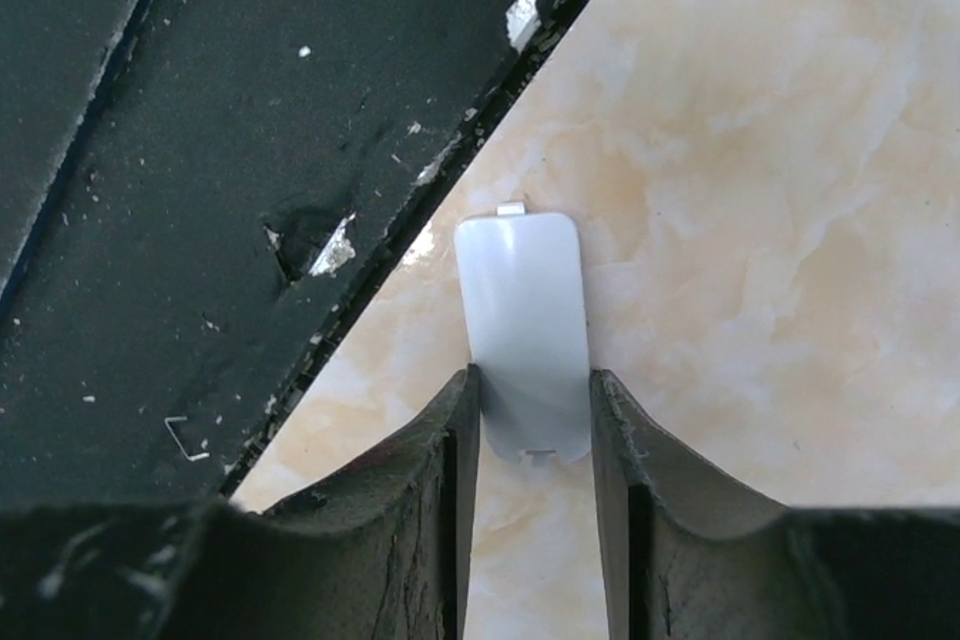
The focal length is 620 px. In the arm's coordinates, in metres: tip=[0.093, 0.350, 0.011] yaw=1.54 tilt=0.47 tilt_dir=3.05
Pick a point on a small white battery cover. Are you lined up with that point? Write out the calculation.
Small white battery cover: at (520, 298)
Where the gripper would land: (536, 386)
Gap right in the picture ≈ -0.004 m
Gap up in the picture ≈ 0.023 m
Picture right, in the arm's axes = (cos(yaw), sin(yaw)) = (cos(1.54), sin(1.54)) = (0.031, 1.000)
Picture up, in the arm's axes = (-sin(yaw), cos(yaw)) = (-1.000, 0.031)
Move = gap right · picture right + gap up · picture up = -0.004 · (0.031, 1.000) + 0.023 · (-1.000, 0.031) = (-0.023, -0.003) m
New position = tip + move = (0.093, 0.350) + (-0.023, -0.003) = (0.070, 0.347) m
Length of the move = √((-0.023)² + (-0.003)²) = 0.023 m
Lined up (within 0.02 m)? 0.023 ≥ 0.02, so no
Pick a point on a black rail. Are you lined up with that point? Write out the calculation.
Black rail: at (163, 170)
Where the gripper would land: (536, 386)
Gap right in the picture ≈ -0.078 m
Gap up in the picture ≈ 0.052 m
Picture right, in the arm's axes = (cos(yaw), sin(yaw)) = (cos(1.54), sin(1.54)) = (0.031, 1.000)
Picture up, in the arm's axes = (-sin(yaw), cos(yaw)) = (-1.000, 0.031)
Move = gap right · picture right + gap up · picture up = -0.078 · (0.031, 1.000) + 0.052 · (-1.000, 0.031) = (-0.054, -0.076) m
New position = tip + move = (0.093, 0.350) + (-0.054, -0.076) = (0.039, 0.274) m
Length of the move = √((-0.054)² + (-0.076)²) = 0.093 m
Lined up (within 0.02 m)? 0.093 ≥ 0.02, so no
